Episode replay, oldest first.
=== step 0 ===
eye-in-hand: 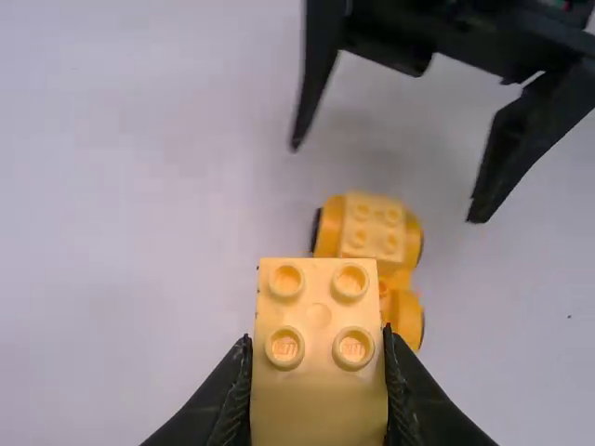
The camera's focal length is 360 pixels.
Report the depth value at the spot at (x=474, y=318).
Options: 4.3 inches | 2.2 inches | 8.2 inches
8.2 inches
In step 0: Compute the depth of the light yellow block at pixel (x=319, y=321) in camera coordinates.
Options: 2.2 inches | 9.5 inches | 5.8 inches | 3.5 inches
3.5 inches
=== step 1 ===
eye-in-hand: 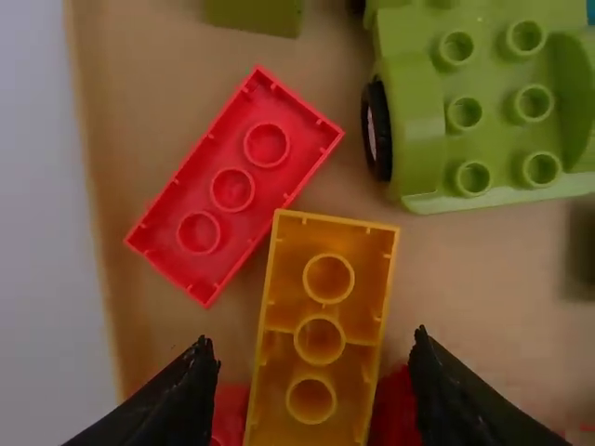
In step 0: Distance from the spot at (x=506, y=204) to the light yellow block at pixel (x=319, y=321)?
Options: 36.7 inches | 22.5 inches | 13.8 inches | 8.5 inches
8.5 inches
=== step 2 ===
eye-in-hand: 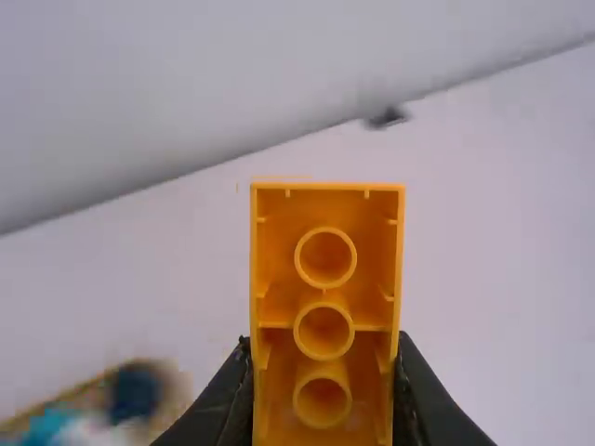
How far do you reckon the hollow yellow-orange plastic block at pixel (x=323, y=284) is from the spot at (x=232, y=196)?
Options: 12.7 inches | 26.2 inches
12.7 inches
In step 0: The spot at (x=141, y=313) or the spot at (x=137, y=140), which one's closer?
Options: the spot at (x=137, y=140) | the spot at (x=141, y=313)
the spot at (x=141, y=313)
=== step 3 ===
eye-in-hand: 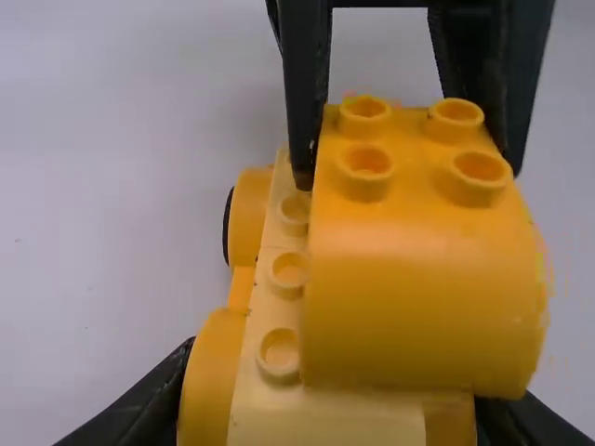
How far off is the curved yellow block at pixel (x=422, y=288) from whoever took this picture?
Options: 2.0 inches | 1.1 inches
2.0 inches
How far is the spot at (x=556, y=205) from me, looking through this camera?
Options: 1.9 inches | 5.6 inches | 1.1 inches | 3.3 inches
5.6 inches
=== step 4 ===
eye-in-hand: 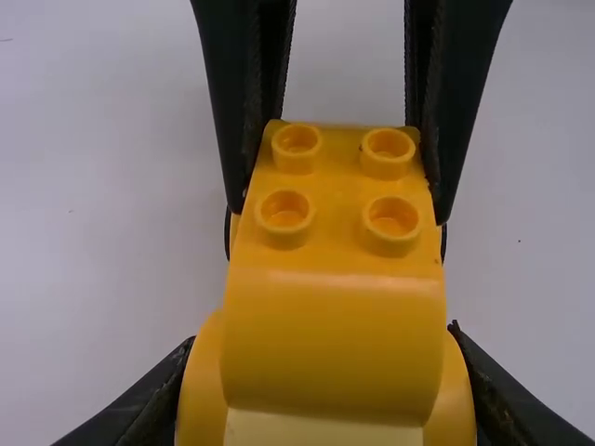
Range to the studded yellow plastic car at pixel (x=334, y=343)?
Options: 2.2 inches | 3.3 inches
2.2 inches
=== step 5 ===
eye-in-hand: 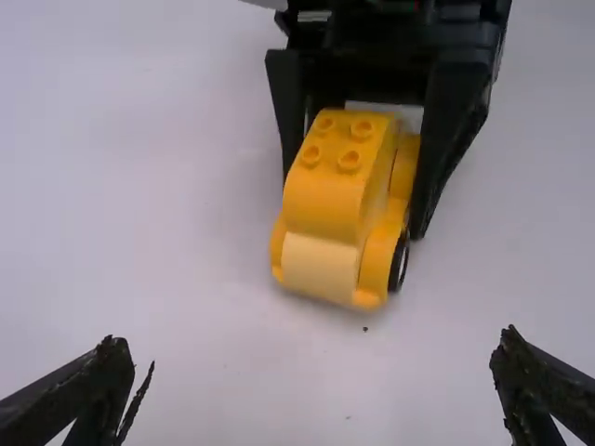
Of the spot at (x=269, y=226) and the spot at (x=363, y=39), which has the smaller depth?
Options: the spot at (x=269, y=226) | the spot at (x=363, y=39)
the spot at (x=363, y=39)
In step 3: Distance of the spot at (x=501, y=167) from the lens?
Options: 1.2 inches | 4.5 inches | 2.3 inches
2.3 inches
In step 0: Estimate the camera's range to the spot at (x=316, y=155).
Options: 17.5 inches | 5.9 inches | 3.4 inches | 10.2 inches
10.2 inches
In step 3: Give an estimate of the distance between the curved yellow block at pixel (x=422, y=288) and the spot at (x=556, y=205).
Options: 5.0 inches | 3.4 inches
5.0 inches
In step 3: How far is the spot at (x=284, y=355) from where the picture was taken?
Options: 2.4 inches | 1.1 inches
2.4 inches
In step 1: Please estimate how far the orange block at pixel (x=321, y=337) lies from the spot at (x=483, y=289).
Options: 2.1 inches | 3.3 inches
2.1 inches
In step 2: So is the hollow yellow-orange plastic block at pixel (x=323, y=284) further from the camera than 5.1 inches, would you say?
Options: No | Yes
No
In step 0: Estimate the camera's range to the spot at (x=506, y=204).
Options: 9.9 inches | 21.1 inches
9.9 inches
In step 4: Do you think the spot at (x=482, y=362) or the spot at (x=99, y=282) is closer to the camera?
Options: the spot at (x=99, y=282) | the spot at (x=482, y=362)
the spot at (x=482, y=362)
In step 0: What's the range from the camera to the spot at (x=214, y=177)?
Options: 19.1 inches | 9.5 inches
9.5 inches
